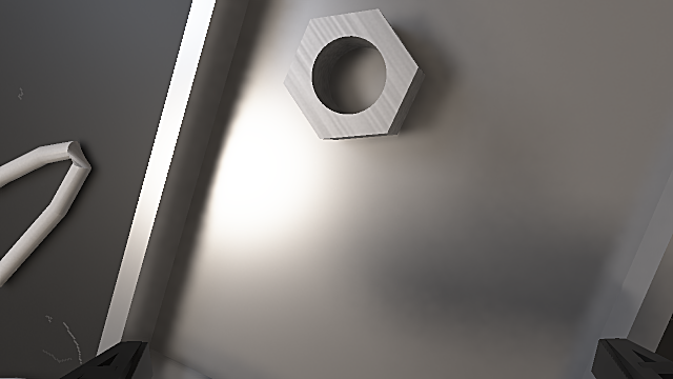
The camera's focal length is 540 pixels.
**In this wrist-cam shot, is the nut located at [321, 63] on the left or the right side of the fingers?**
Left, I think.

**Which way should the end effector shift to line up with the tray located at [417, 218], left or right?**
Hmm, right.

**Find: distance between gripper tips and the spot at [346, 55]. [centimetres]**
My estimate: 9.1 centimetres.

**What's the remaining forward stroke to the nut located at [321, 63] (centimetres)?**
About 7.0 centimetres along the axis.

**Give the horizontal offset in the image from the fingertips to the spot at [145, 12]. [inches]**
My estimate is 2.7 inches to the left.

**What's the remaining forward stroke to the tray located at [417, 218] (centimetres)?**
5.9 centimetres in the pointing direction.

